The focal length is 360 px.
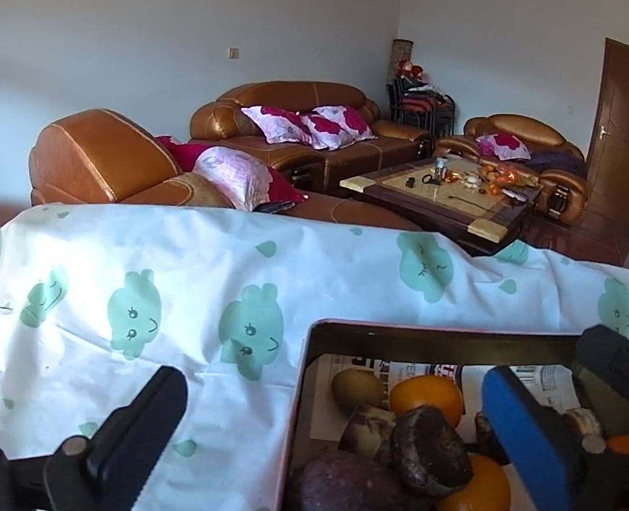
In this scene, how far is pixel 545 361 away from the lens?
0.202 m

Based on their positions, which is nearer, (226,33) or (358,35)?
(226,33)

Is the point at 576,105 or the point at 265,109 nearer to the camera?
the point at 265,109

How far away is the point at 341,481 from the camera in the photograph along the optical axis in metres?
0.110

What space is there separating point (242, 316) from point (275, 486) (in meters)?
0.115

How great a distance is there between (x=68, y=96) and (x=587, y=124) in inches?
188.26

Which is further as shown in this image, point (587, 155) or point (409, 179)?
point (587, 155)

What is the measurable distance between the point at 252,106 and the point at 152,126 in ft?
2.414

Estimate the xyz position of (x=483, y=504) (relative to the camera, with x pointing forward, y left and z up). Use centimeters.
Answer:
(11.1, -7.1, -10.6)

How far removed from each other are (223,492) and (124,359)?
122 millimetres

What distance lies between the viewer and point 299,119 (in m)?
2.454

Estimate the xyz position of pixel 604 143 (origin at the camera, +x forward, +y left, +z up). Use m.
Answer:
(2.894, -3.265, 1.321)

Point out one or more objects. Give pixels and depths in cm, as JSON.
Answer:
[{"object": "large dark purple fruit", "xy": [343, 504], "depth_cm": 10.3}, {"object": "small green-brown fruit", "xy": [355, 387], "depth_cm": 19.1}, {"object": "pink-rimmed tray", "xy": [292, 428], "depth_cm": 13.7}]

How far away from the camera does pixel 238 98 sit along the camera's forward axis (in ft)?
8.043

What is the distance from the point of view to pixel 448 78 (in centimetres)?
378.2

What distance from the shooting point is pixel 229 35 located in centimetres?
234.9

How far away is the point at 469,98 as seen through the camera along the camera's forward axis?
3.711 metres

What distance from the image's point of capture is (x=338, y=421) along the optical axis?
184 mm
